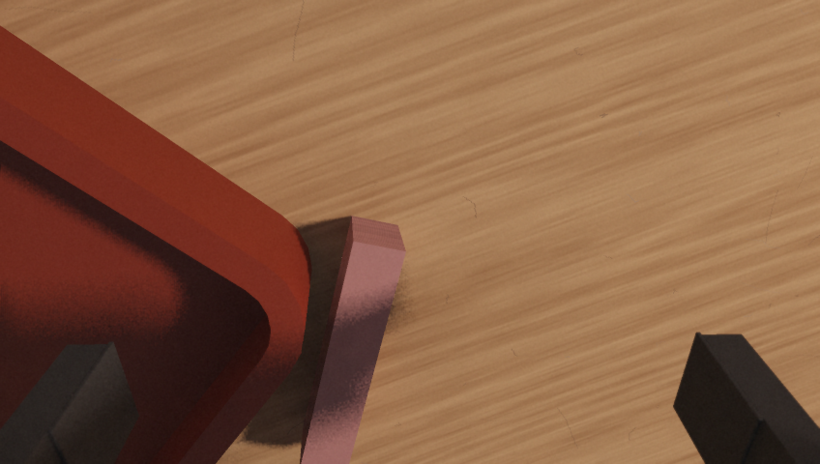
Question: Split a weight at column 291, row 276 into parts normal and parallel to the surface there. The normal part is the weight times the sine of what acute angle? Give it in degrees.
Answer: 0°.

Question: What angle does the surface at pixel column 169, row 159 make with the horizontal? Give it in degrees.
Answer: 90°.

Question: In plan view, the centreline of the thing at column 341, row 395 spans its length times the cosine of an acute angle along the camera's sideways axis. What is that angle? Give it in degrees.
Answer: 76°.

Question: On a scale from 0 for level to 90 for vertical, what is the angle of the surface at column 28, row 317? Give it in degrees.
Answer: 0°.

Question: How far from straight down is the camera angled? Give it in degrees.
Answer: 21°.

